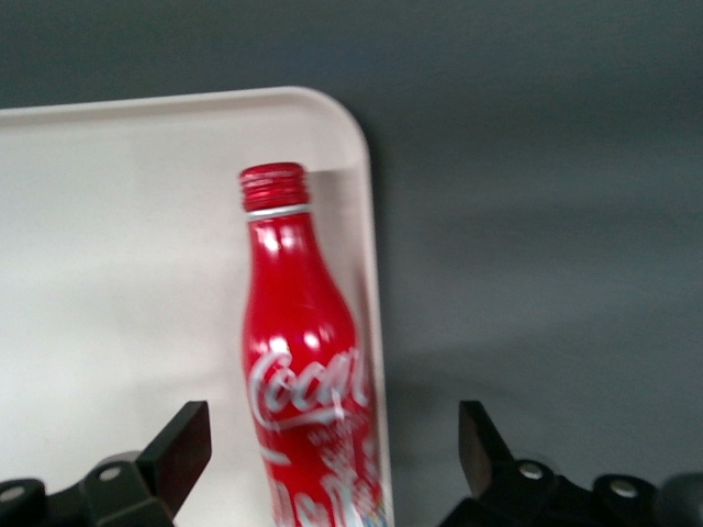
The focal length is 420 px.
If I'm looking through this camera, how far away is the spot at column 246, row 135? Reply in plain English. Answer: Its depth is about 0.208 metres.
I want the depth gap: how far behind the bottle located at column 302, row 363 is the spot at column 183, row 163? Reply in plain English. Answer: Around 0.036 metres deeper.
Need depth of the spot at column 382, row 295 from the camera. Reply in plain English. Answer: Its depth is about 0.217 metres.
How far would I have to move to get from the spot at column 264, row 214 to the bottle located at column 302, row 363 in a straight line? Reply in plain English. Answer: Estimated: 0.063 metres.
